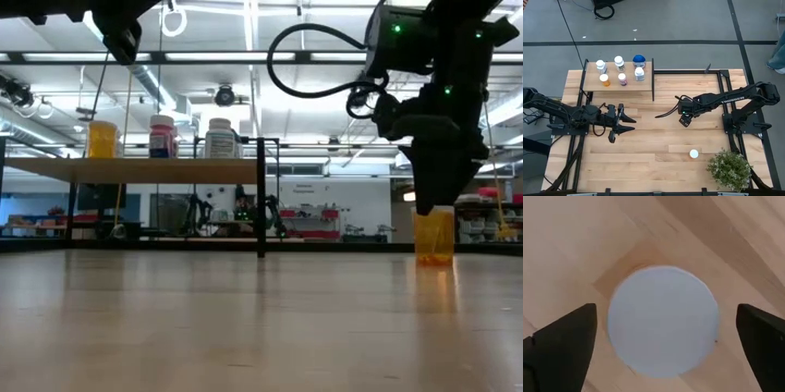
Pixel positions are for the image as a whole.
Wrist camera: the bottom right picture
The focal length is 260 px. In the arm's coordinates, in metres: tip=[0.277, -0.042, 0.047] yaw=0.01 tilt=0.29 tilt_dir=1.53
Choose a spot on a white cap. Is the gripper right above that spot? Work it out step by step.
White cap: pixel (662, 321)
Where the gripper would land: (671, 311)
Error right in the picture: about -0.004 m
Error up in the picture: about -0.002 m
Picture right, in the arm's axes = (cos(yaw), sin(yaw)) = (cos(0.01), sin(0.01)) = (1.000, 0.010)
Picture up, in the arm's axes = (-sin(yaw), cos(yaw)) = (-0.010, 1.000)
Move = error right * picture right + error up * picture up = -0.004 * (1.000, 0.010) + (-0.002) * (-0.010, 1.000) = (-0.004, -0.002) m
Goal = tip + move = (0.277, -0.042) + (-0.004, -0.002) = (0.273, -0.044) m
Distance to move = sqrt((-0.004)^2 + (-0.002)^2) = 0.004 m
Lined up (within 0.02 m)? 0.004 < 0.02, so yes
